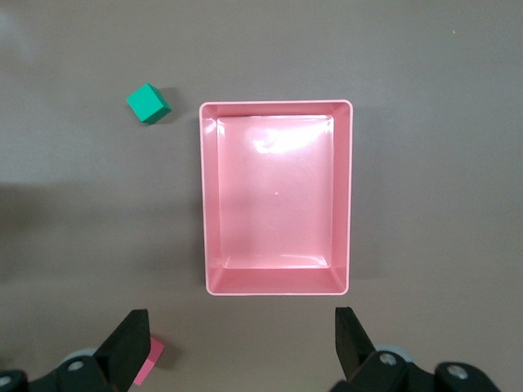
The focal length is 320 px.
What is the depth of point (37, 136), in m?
0.615
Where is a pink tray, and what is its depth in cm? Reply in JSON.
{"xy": [276, 157], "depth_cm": 60.0}
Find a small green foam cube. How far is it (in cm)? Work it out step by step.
Location: (148, 102)
Opposite edges: (138, 89), (159, 119)
Size in the image = √((159 - 138)² + (119 - 89)²) = 37 px
Physical size ≈ 6.4 cm
Depth = focal length × physical size / size in the image = 320 × 6.4 / 37 = 55.4 cm
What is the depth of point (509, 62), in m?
0.560
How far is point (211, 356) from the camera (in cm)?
66.4
